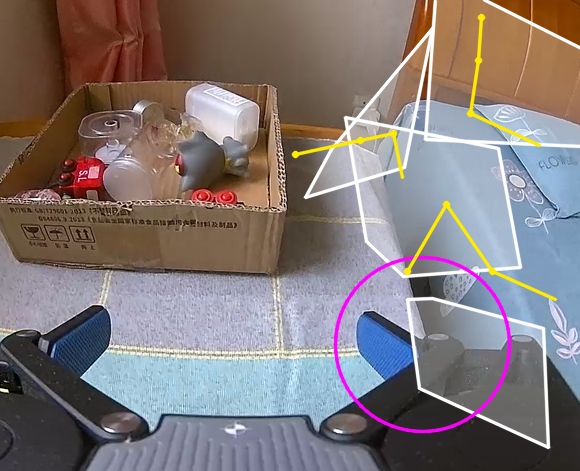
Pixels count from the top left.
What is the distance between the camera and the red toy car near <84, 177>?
Looking through the camera, the red toy car near <84, 177> is about 0.325 meters away.
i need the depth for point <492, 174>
Point <492, 174> sits 0.758 meters from the camera.
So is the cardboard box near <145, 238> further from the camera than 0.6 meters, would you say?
no
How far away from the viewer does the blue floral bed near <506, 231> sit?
The blue floral bed near <506, 231> lies at roughly 0.629 meters from the camera.
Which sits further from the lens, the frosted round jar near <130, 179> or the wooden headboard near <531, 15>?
Ranking the wooden headboard near <531, 15> and the frosted round jar near <130, 179> by depth, the farther comes out as the wooden headboard.
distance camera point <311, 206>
Along the camera's viewing axis, point <311, 206> is 0.414 meters out.
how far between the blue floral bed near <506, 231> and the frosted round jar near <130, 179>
Between the blue floral bed near <506, 231> and the frosted round jar near <130, 179>, the distance is 0.628 meters.
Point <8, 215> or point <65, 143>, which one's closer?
Looking at point <65, 143> and point <8, 215>, the camera sits closer to point <8, 215>.
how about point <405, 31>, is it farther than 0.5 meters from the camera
yes
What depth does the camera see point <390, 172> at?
From the lens, point <390, 172> is about 1.062 meters away.
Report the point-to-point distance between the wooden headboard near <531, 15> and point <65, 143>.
In the real scene, the wooden headboard near <531, 15> and point <65, 143> are separated by 1.212 meters, point to point.
